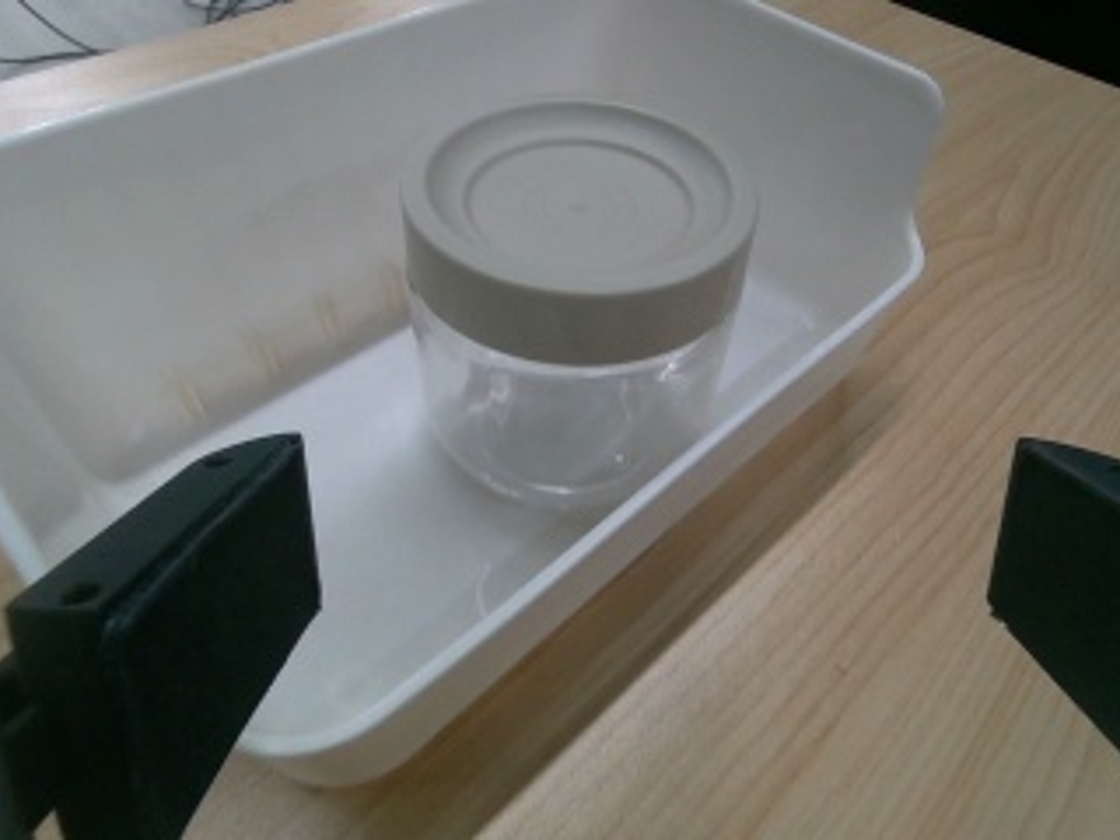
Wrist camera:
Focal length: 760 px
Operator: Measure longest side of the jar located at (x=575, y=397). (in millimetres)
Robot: 102 millimetres
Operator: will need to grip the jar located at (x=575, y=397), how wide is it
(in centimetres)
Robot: 7.1 centimetres
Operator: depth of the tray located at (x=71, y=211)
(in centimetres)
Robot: 17.8 centimetres
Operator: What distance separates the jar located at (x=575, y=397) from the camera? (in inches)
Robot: 6.4 inches
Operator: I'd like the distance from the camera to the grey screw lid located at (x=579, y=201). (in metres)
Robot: 0.171 metres
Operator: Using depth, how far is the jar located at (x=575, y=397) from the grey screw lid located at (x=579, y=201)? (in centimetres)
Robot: 4.5 centimetres
